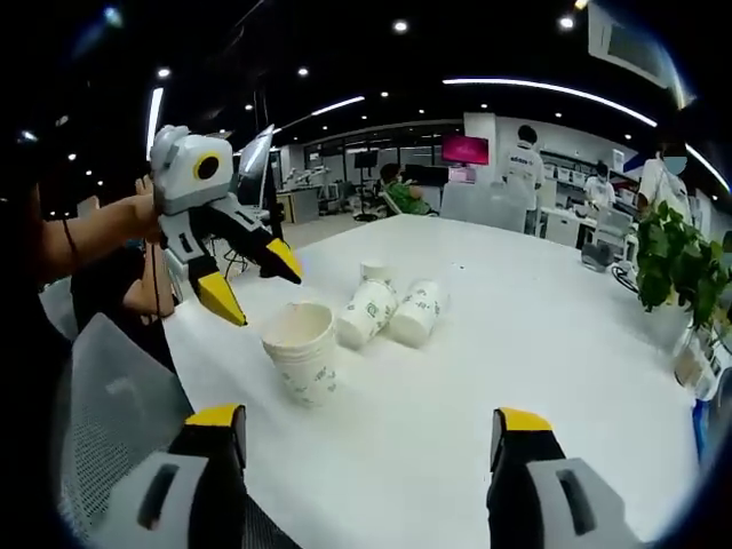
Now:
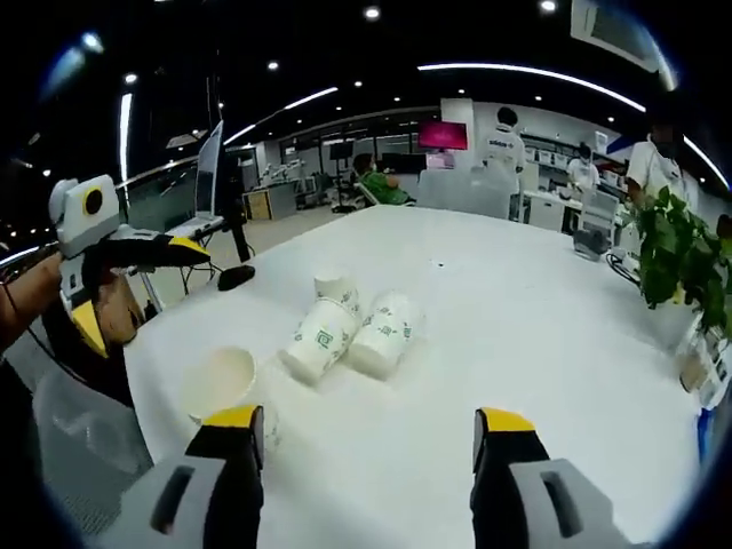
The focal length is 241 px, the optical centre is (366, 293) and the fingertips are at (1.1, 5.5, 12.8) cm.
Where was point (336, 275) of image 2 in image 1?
[381, 263]
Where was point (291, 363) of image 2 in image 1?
[342, 329]
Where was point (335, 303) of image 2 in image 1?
[381, 284]
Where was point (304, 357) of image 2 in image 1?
[356, 323]
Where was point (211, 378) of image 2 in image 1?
[291, 324]
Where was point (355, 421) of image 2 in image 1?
[394, 376]
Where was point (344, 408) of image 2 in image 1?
[386, 367]
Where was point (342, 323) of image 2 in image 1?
[386, 299]
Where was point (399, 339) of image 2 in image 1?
[431, 314]
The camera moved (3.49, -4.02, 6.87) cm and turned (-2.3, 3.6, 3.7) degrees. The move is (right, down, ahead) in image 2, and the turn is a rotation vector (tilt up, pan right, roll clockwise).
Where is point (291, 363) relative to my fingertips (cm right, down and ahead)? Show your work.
Match in image 1: (342, 329)
Lens distortion: too large to triangulate
Estimated depth ≈ 24.7 cm
Right of the camera ≈ -8.3 cm
Down from the camera ≈ 7.6 cm
Offset = (right, down, depth) - fingertips = (-8.3, 7.6, 24.7) - (1.1, 5.5, 12.8) = (-9.4, 2.1, 11.9) cm
Would the fingertips close on that exact spot? no
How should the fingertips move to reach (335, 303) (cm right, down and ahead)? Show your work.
Match in image 1: (381, 284)
Lens distortion: small
With the camera's turn undone = (381, 284) rotated by (2.3, -3.6, -3.7) degrees = (365, 274)
Shift in x = 365 - 335 = 30 px
Pixels from centre = 365 - 366 = -1 px
Depth = (focal length · move right - pixels from centre · move ahead) / shift = (241 · 3.49 - (-1) · 6.87) / 30 = (841.09 - (-6.87)) / 30 = 847.96 / 30 = 28.3 cm
Right of the camera = (x - centre x) · depth / focal length = (335 - 366) · 28.3 / 241 = -3.6 cm
Down from the camera = (y - centre y) · depth / focal length = (303 - 293) · 28.3 / 241 = 1.2 cm
Offset = (right, down, depth) - fingertips = (-3.6, 1.2, 28.3) - (1.1, 5.5, 12.8) = (-4.7, -4.3, 15.5) cm
Would the fingertips close on that exact spot? no
